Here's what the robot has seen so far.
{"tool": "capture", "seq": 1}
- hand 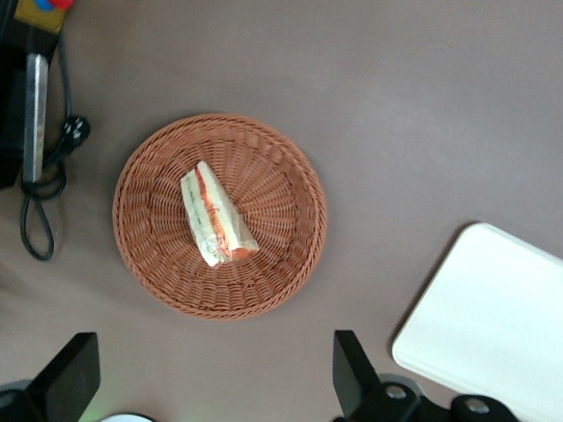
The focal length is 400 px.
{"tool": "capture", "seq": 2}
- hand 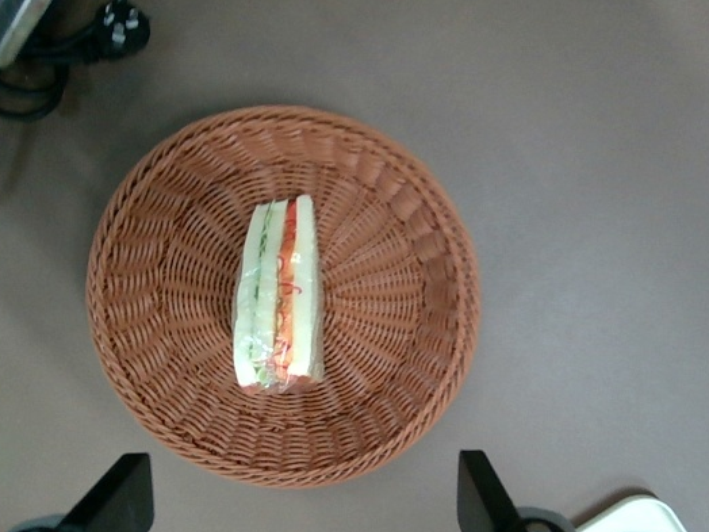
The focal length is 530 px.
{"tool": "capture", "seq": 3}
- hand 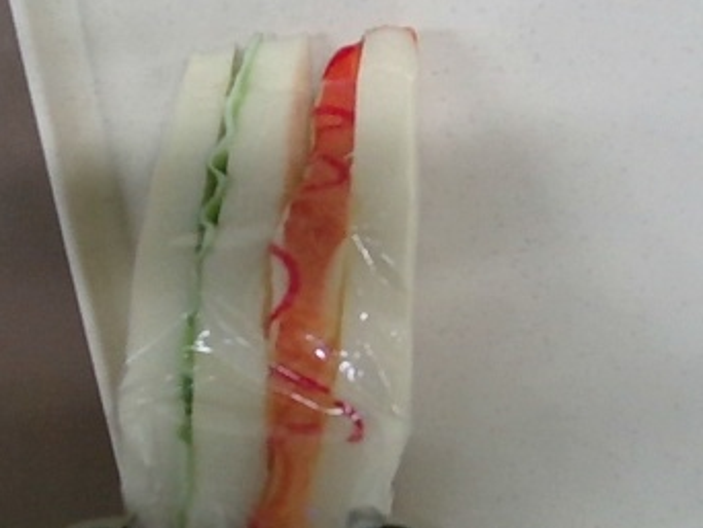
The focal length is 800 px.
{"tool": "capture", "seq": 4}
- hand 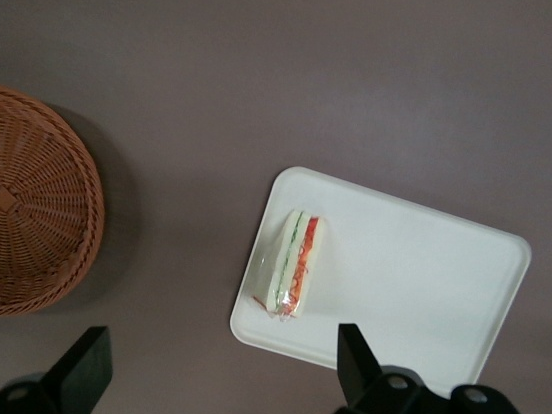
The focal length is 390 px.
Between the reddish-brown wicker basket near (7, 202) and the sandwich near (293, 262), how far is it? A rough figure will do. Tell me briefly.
About 396 millimetres.
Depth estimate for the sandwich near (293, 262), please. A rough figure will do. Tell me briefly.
Roughly 522 millimetres from the viewpoint.
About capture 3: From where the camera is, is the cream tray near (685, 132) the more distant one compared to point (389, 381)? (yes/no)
yes
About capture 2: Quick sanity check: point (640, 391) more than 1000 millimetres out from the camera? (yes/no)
no
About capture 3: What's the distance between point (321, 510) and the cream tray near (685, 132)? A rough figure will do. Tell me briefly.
approx 119 millimetres
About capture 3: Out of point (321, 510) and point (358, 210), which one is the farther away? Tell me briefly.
Point (358, 210), by depth.
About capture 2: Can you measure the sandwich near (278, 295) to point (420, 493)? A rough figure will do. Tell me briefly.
Close to 254 millimetres.
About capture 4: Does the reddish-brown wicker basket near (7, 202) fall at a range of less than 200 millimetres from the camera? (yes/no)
no
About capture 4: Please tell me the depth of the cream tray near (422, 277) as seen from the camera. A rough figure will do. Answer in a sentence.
The depth is 558 millimetres.
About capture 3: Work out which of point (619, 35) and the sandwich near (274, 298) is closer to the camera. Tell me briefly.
The sandwich near (274, 298).
